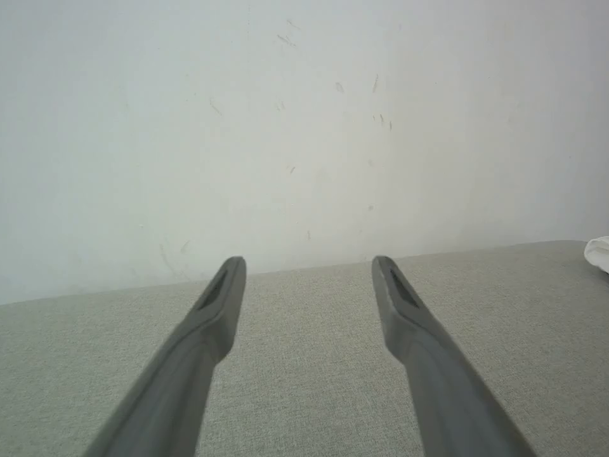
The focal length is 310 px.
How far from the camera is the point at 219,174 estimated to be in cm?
52.2

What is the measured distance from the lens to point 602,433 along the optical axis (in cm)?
20.4

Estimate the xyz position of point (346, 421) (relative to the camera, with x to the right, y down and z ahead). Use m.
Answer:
(0.030, 0.138, 0.224)

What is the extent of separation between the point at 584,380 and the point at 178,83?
58.0 cm

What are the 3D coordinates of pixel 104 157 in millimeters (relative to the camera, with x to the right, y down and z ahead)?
(-301, -108, 479)

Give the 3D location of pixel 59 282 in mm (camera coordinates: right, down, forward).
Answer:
(-418, 92, 545)

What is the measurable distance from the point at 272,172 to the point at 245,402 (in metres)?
0.37

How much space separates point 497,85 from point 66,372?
0.74 meters

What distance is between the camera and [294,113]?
0.51 metres

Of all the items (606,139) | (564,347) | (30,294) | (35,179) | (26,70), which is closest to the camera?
(564,347)

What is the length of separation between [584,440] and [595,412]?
0.03 metres

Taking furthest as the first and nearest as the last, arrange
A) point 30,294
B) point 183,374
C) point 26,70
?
point 30,294 → point 26,70 → point 183,374

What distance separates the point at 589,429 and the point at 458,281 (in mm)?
208

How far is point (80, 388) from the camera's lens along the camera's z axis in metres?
0.27

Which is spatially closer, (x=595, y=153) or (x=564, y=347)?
(x=564, y=347)

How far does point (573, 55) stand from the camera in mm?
552

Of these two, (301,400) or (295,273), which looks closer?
(301,400)

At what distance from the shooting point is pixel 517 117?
584 millimetres

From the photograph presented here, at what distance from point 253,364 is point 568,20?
2.538 ft

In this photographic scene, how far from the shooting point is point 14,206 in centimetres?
48.3

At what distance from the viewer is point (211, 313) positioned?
8.1 centimetres

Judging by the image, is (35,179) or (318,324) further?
(35,179)

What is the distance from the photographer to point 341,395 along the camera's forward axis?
24.3 cm
